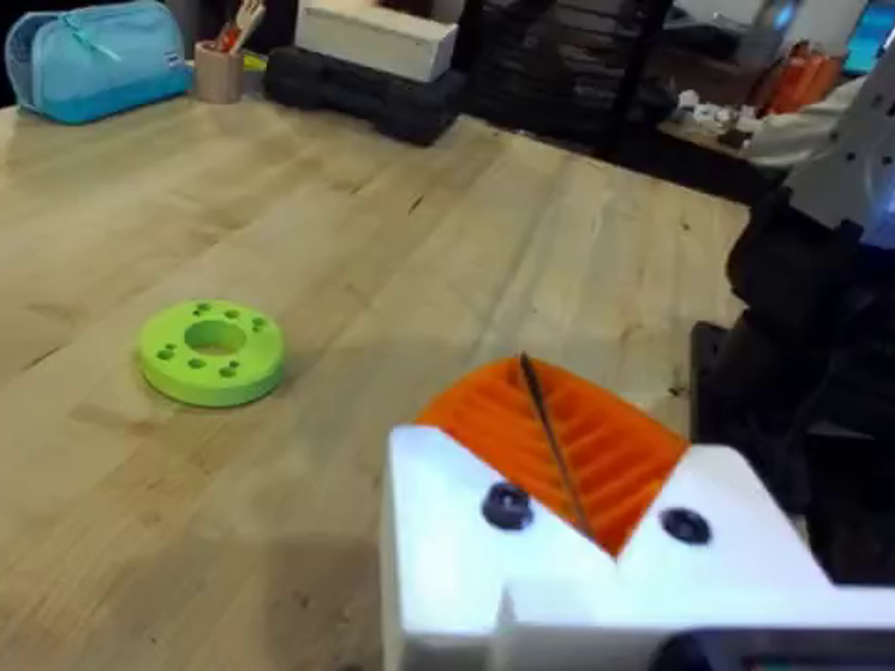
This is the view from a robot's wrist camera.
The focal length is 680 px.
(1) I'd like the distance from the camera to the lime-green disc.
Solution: 0.435 m.
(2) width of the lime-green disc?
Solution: 0.084 m.
